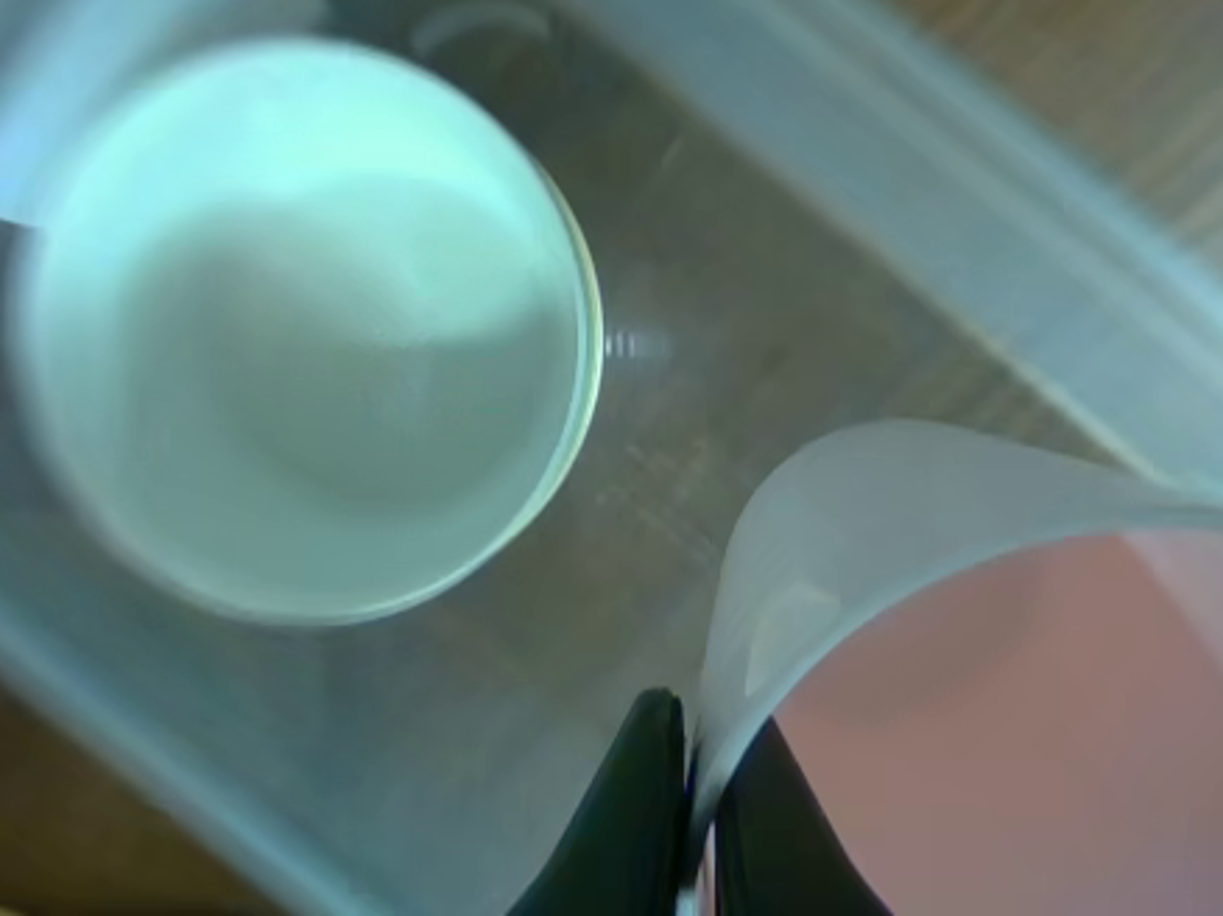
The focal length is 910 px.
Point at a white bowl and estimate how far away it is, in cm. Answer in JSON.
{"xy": [305, 305], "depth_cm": 22.1}
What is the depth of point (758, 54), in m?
0.25
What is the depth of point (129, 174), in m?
0.19
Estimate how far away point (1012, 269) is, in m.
0.25
